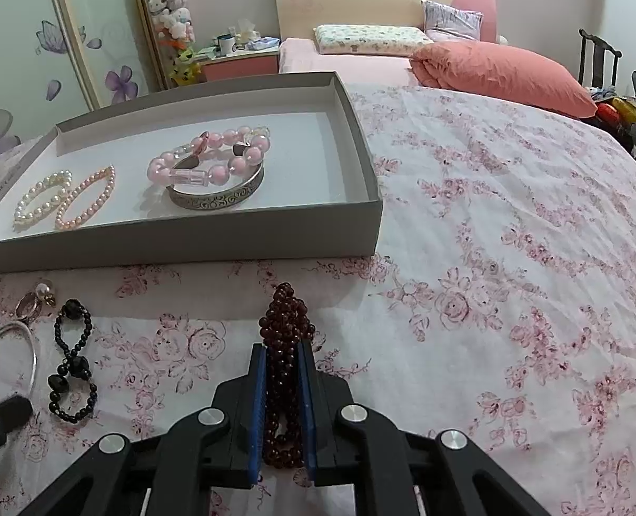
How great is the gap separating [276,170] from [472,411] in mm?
182

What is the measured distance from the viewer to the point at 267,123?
26.4cm

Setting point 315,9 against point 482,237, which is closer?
point 482,237

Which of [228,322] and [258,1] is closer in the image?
[228,322]

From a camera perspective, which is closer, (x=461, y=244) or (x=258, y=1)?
(x=461, y=244)

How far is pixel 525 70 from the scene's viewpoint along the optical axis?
845 mm

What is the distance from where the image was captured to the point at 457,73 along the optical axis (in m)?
0.875

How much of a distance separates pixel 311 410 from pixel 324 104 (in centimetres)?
27.3

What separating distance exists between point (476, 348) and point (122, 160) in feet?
0.972

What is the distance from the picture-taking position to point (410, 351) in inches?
5.04

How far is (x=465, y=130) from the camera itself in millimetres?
262

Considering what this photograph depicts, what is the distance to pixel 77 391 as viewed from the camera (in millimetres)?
110

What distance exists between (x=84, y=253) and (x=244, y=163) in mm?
110

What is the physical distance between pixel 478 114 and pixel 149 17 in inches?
87.26

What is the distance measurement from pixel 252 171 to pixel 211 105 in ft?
0.471

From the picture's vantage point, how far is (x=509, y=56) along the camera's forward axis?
0.880m

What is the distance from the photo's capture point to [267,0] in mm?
1560

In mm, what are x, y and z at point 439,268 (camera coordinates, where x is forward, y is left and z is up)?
(157, -62, -5)

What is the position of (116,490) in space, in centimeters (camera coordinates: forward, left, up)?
(4.2, 3.8, -4.6)

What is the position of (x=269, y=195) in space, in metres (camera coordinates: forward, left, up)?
(0.195, 0.029, 0.038)

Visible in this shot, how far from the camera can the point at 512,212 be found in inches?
7.36

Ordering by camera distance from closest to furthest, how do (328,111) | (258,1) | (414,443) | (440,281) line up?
(414,443) < (440,281) < (328,111) < (258,1)

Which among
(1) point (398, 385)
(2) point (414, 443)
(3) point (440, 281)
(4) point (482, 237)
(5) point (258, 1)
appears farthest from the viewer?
(5) point (258, 1)
